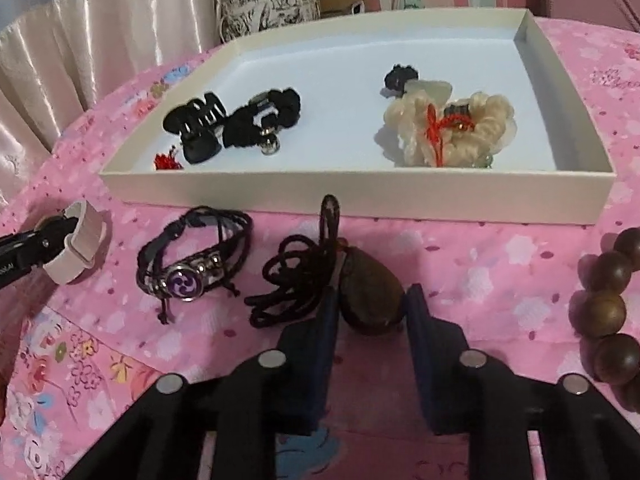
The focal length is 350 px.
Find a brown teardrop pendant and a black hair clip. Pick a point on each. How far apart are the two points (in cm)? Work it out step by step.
Brown teardrop pendant: pixel (370, 292), depth ≈ 11.3 cm
Black hair clip: pixel (196, 121), depth ≈ 22.5 cm
Offset across the image ≈ 15.6 cm
Depth offset = 22.5 - 11.3 = 11.2 cm
Total distance = √(offset across the image² + depth offset²) = √(15.6² + 11.2²) = 19.2 cm
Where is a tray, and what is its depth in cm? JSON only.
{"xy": [554, 174], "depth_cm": 12.4}
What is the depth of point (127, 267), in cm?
17.6
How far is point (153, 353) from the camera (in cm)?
13.2
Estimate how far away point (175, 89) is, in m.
0.278
